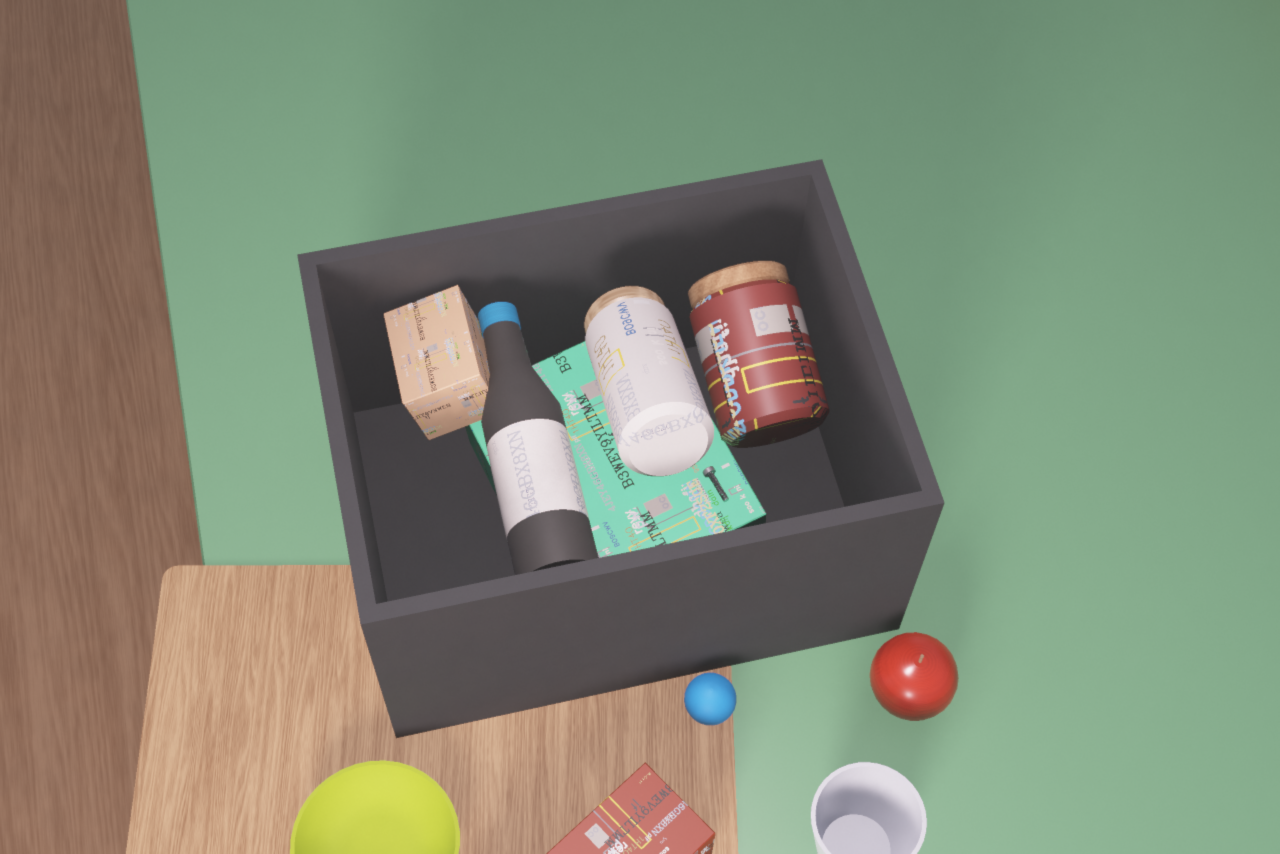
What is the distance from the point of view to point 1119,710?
1.371 meters

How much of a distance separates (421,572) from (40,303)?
3.651ft

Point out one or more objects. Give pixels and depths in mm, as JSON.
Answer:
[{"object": "bottle", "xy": [530, 454], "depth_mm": 1257}, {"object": "jar", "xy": [756, 355], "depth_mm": 1294}]

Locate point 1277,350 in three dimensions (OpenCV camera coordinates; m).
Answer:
(0.550, -0.066, 1.534)

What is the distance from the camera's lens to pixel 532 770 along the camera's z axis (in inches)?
52.74

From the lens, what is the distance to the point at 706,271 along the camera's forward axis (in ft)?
4.675

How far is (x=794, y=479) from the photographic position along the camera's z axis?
146.1cm

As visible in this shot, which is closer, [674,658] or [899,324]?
[674,658]

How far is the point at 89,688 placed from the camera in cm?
205.0

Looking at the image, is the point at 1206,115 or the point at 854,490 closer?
the point at 854,490

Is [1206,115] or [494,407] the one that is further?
[1206,115]

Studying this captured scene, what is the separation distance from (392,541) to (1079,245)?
0.662m

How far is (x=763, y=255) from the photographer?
1.424 m

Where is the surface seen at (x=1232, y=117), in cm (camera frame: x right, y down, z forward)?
(55.3, -28.9, 165.9)

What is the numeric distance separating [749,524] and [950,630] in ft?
0.689

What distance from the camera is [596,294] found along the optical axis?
141.7 cm

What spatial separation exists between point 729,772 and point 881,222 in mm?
533

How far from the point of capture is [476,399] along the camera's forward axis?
1314 mm
